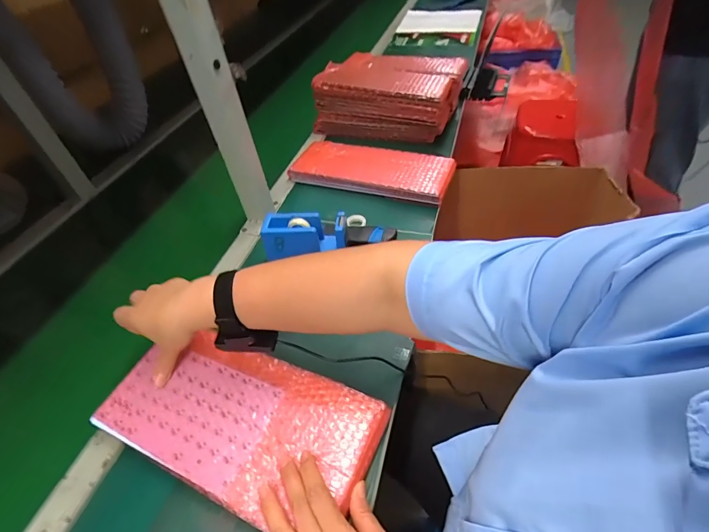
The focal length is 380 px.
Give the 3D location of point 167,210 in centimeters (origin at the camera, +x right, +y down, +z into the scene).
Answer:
(-54.8, -16.2, 111.6)

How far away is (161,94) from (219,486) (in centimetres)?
92.0

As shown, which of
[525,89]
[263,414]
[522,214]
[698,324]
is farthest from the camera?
[525,89]

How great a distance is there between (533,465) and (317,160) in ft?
2.166

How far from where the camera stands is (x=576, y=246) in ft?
0.885

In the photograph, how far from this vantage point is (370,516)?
364 millimetres

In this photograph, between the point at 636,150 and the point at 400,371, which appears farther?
the point at 636,150

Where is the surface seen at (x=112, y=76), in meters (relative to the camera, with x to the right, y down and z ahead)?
(-0.557, -0.436, 0.876)

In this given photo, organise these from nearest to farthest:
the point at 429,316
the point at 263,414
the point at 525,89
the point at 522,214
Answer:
the point at 429,316 → the point at 263,414 → the point at 522,214 → the point at 525,89

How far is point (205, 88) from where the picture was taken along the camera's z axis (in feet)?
1.753

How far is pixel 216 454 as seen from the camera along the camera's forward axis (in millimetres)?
408

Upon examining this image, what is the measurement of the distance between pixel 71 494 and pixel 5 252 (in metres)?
0.703

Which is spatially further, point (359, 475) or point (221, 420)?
point (221, 420)

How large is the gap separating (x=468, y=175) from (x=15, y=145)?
106.3 cm

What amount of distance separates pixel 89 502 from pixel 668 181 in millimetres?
1617

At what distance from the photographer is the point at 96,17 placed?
0.807m

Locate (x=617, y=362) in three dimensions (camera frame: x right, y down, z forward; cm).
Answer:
(14.7, 5.4, 21.3)

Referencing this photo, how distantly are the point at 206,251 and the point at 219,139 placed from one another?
0.705m

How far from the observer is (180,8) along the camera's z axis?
461mm

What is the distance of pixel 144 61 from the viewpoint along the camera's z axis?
1335mm

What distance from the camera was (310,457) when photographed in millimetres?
391

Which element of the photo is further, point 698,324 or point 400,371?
point 400,371

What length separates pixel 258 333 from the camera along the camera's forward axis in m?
0.434
